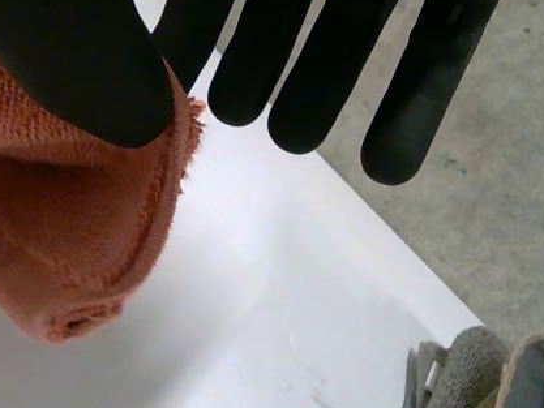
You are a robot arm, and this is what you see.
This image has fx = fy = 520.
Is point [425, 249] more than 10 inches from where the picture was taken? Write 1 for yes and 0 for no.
1
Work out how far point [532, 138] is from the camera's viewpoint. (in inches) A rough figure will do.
23
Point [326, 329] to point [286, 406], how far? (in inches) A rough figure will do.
4
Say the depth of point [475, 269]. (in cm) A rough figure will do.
64
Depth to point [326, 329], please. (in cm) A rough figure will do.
36
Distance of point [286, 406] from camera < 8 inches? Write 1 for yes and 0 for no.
0
